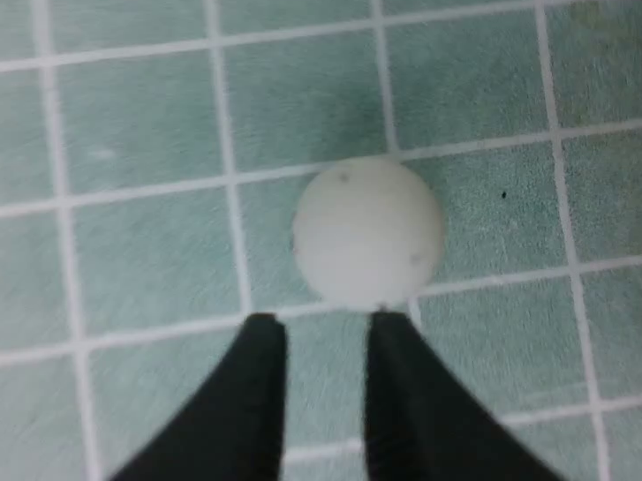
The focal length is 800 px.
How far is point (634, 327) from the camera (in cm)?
23.6
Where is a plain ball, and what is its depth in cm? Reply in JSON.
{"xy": [367, 226], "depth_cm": 19.6}
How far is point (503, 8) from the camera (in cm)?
23.9
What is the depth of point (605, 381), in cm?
23.4
